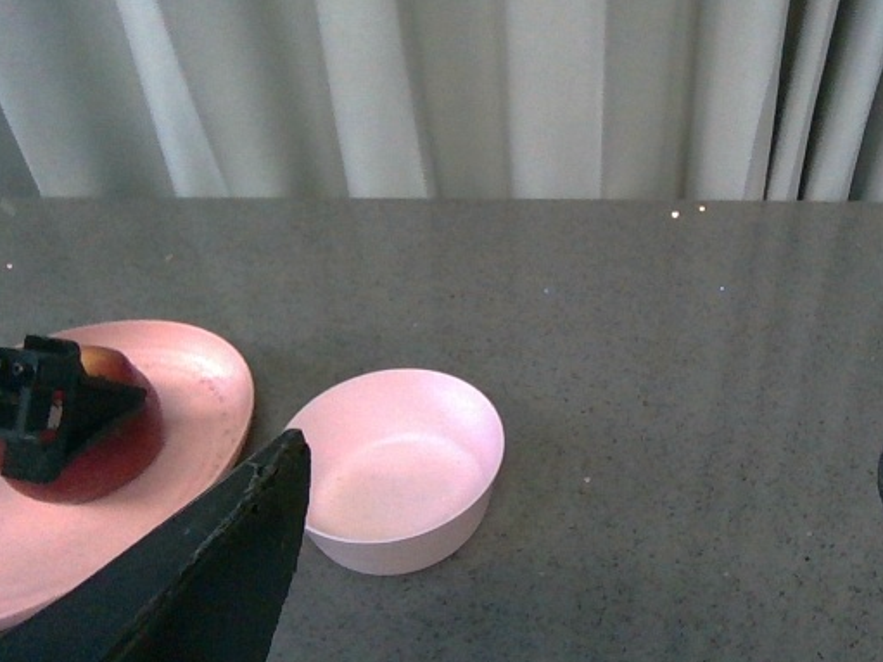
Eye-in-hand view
**Going 40 centimeters along the direction the fingers point: short of the bowl located at 405,443 still?**
Nope.

**Going 36 centimeters along the direction the fingers point: short of the plate located at 44,547 still?**
Nope.

**what sideways move puts the gripper in line with the plate located at 44,547?**
Left by 27.2 centimeters.

**Given the wrist camera frame, should the end effector be moved up or down to point directly at the plate located at 44,547?**
Down.

**how much do we shift the wrist sideways to center the fingers on the bowl located at 405,443**
Left by 9.2 centimeters.

